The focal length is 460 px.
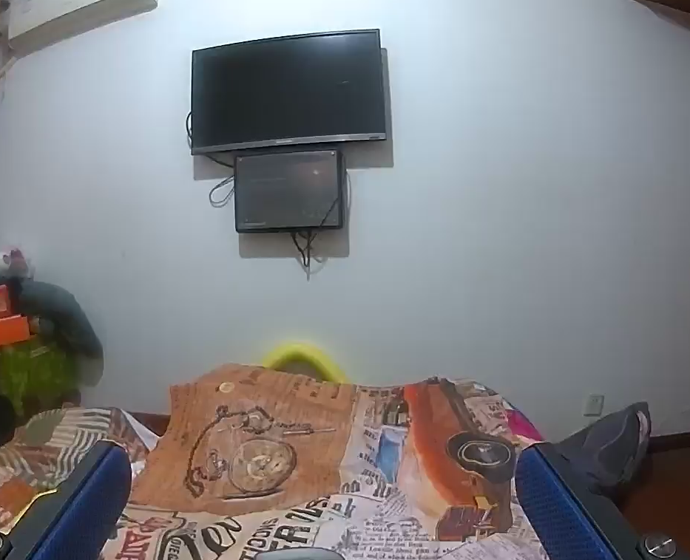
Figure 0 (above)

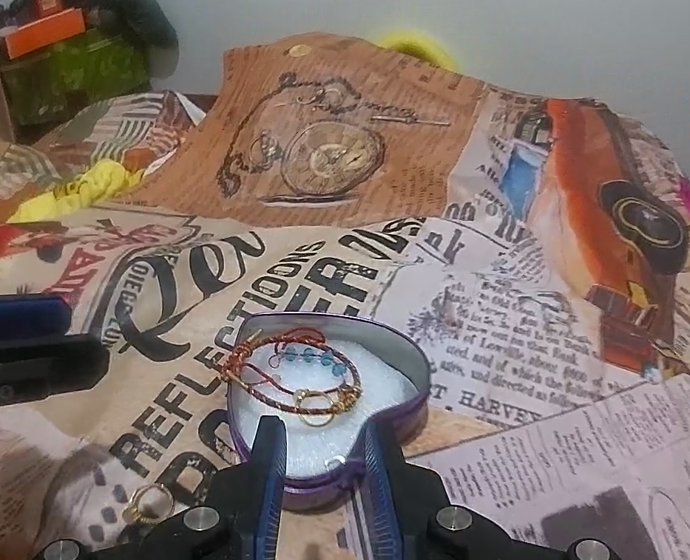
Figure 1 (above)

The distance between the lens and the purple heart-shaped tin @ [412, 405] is 0.21 metres.
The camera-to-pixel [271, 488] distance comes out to 0.09 metres.
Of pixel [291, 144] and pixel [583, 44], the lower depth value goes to pixel [291, 144].
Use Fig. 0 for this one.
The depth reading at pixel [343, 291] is 1.71 metres.
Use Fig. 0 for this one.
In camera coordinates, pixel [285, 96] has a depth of 1.57 metres.
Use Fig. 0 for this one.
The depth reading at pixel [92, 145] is 1.73 metres.
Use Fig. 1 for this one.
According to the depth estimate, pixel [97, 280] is 0.30 metres from the camera.
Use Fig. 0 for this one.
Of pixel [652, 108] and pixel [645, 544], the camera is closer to pixel [645, 544].
